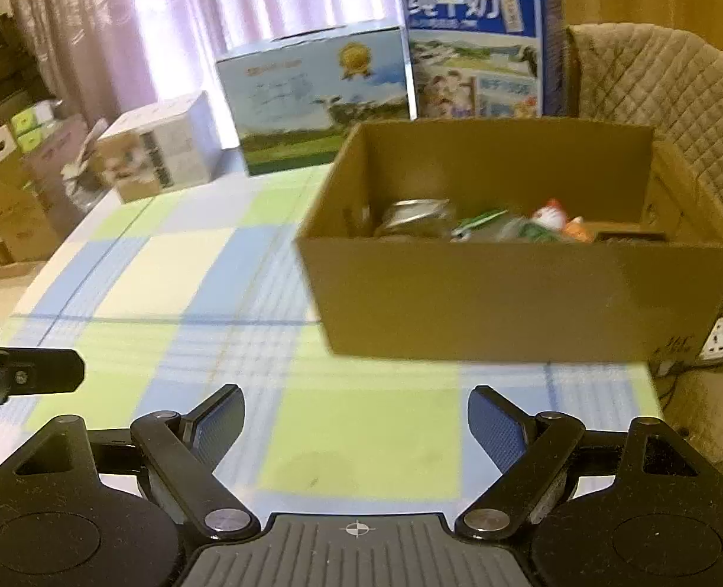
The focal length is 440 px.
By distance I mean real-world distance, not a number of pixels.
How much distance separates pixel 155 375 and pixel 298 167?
16.04 inches

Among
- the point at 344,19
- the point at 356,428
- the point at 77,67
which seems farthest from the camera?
the point at 77,67

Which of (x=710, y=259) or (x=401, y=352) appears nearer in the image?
(x=710, y=259)

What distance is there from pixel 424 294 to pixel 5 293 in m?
1.433

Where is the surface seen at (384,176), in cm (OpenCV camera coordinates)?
(2.6, -13.1, 48.7)

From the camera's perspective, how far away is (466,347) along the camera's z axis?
347 millimetres

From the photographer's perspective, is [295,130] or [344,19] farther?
[344,19]

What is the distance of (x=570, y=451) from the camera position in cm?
7.6

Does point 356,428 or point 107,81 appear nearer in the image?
point 356,428

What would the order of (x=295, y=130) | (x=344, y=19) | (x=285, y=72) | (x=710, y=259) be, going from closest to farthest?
(x=710, y=259)
(x=285, y=72)
(x=295, y=130)
(x=344, y=19)

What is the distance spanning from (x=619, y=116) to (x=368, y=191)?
462mm

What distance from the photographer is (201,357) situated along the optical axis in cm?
41.4

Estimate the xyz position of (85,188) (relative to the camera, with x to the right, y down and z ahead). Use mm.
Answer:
(-842, -317, 1140)

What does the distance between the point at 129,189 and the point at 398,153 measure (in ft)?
1.636

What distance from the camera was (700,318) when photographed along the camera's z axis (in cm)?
27.4

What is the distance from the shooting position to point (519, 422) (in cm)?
9.5

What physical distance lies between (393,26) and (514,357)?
466 mm

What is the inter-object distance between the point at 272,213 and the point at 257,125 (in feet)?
0.506

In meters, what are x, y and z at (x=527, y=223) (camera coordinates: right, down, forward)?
(0.154, -0.065, 0.389)

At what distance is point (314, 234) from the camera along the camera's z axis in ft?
1.085

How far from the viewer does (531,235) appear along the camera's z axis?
376 mm

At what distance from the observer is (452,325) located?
0.332 metres

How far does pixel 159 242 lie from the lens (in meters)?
0.589
